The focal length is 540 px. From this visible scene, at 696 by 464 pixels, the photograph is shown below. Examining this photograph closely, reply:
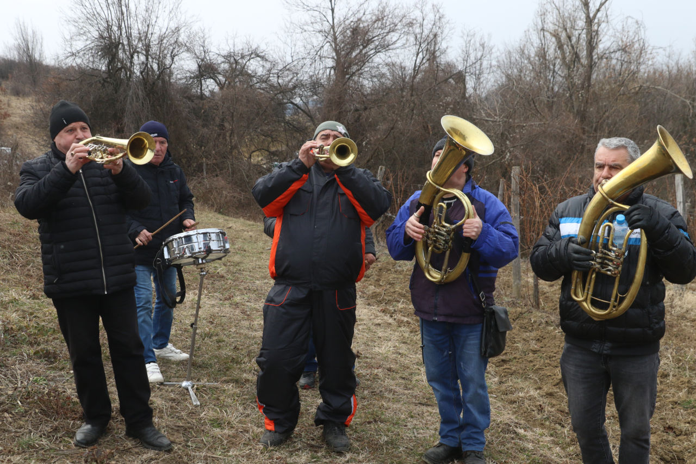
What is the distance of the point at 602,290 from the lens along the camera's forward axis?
8.89 ft

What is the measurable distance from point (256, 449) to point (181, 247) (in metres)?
1.45

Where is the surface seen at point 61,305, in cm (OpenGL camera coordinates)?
(-164, -42, -311)

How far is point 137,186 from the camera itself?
10.7 ft

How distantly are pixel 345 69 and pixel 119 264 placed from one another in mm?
16964

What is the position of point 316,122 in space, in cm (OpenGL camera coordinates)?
(-114, 399, -1984)

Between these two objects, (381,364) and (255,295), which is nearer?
(381,364)

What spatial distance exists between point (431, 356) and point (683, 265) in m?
1.47

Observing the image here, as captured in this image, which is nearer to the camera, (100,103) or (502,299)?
(502,299)

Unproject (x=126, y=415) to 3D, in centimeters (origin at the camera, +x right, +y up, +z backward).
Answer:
(-134, -111, -328)

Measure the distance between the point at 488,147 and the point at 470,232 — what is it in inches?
21.4

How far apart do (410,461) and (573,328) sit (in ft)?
4.50

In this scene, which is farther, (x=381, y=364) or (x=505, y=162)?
(x=505, y=162)

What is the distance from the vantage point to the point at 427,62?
17859 millimetres

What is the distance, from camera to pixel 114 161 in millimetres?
3080

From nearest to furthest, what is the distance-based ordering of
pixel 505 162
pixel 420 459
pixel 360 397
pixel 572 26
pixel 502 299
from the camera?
pixel 420 459 < pixel 360 397 < pixel 502 299 < pixel 505 162 < pixel 572 26

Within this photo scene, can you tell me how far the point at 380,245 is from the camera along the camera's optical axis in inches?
442

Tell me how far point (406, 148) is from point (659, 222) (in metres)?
13.9

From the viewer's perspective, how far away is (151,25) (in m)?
18.8

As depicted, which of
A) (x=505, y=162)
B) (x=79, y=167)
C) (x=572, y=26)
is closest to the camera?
(x=79, y=167)

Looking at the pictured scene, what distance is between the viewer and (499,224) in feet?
10.8

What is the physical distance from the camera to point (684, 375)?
487cm

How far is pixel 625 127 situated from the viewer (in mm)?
16453
